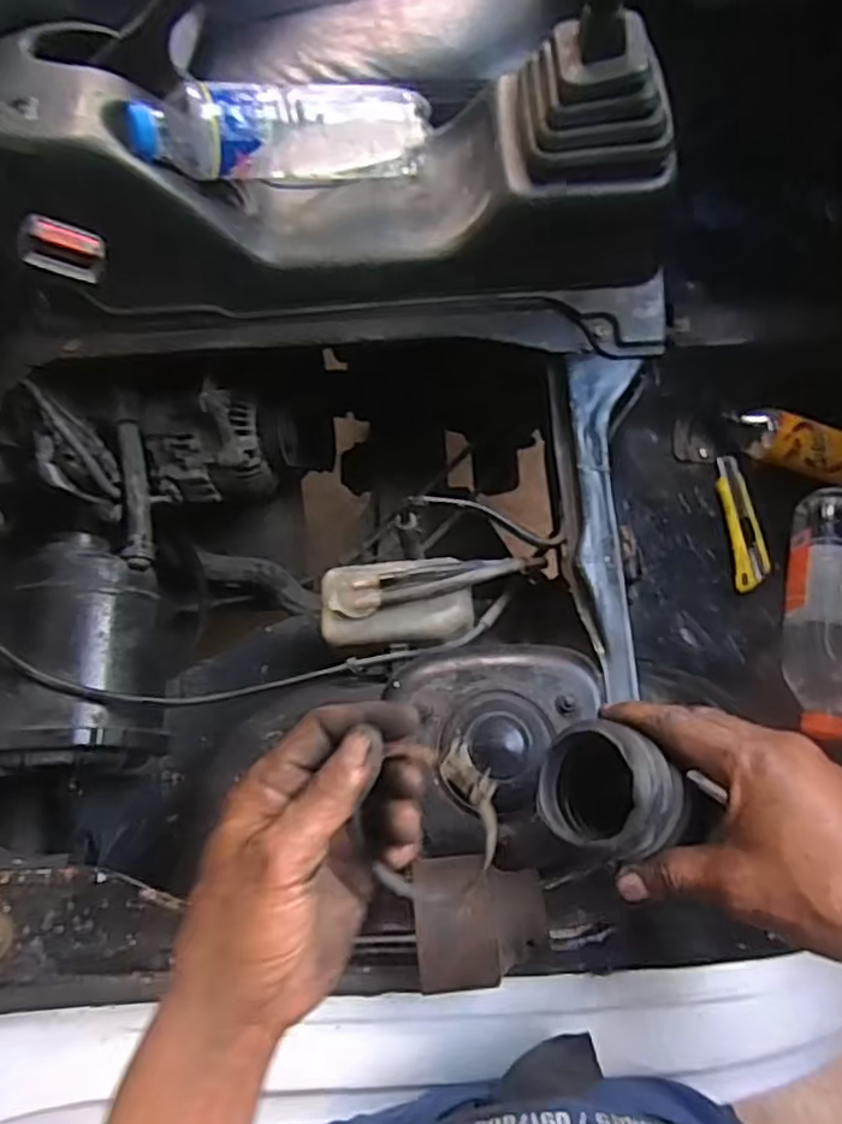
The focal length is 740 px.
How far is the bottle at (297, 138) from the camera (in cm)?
56.7
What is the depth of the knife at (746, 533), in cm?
80.5
